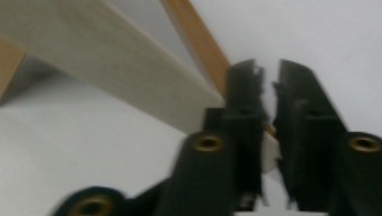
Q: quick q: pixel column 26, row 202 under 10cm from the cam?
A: no
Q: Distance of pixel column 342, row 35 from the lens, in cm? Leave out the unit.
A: 23.6
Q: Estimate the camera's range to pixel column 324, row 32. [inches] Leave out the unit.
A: 9.5
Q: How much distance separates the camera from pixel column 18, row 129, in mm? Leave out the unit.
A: 252
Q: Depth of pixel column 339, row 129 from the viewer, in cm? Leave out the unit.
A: 7.4
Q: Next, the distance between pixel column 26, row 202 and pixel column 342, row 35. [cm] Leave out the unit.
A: 23.2
